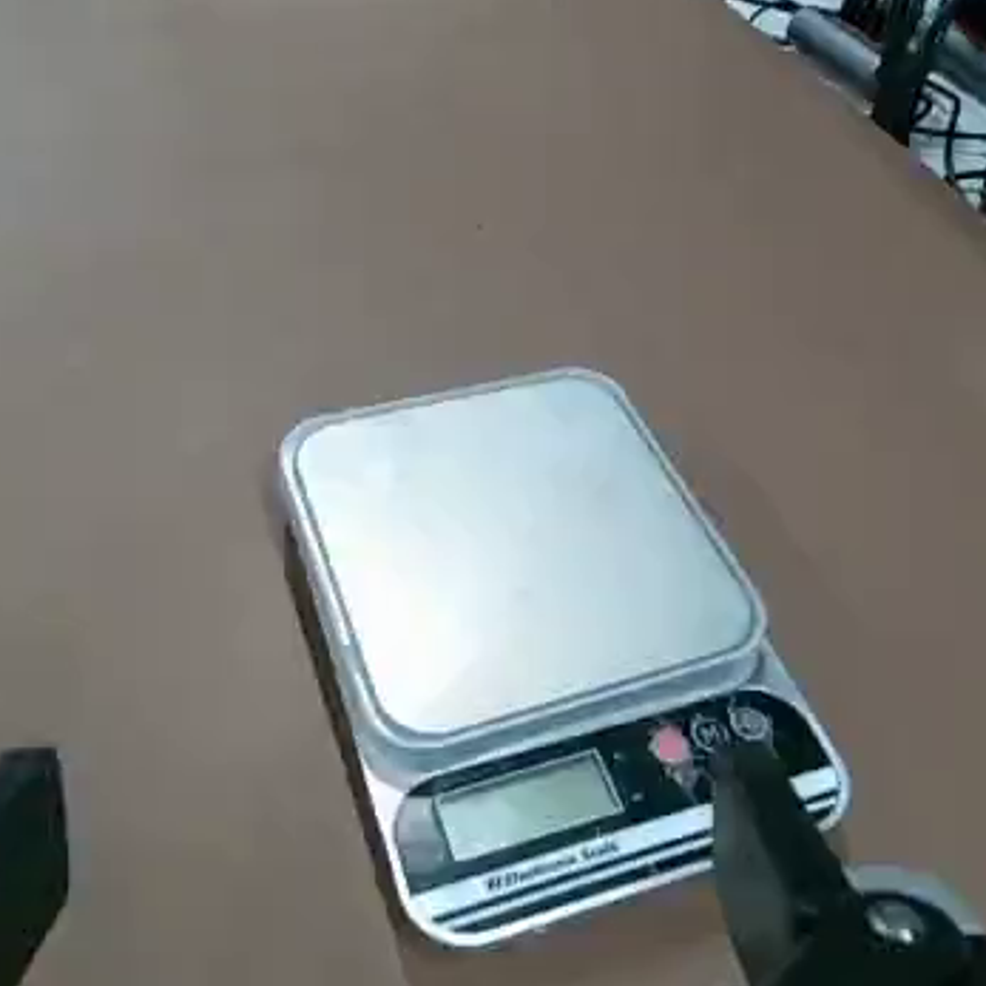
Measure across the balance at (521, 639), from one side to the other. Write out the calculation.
Physical span ≈ 14.8 cm
Edges: (345, 703), (738, 562)
Span in pixels = √((738 - 345)² + (703 - 562)²) = 418 px
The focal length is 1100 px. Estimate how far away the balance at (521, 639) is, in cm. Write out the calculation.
Depth = focal length × physical span / span in pixels = 1100 × 14.8 / 418 = 38.9 cm
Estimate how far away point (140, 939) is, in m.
0.318
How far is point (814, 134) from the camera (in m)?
0.708
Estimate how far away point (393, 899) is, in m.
0.331
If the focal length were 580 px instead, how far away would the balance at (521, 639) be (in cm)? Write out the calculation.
Depth = focal length × physical span / span in pixels = 580 × 14.8 / 418 = 20.5 cm
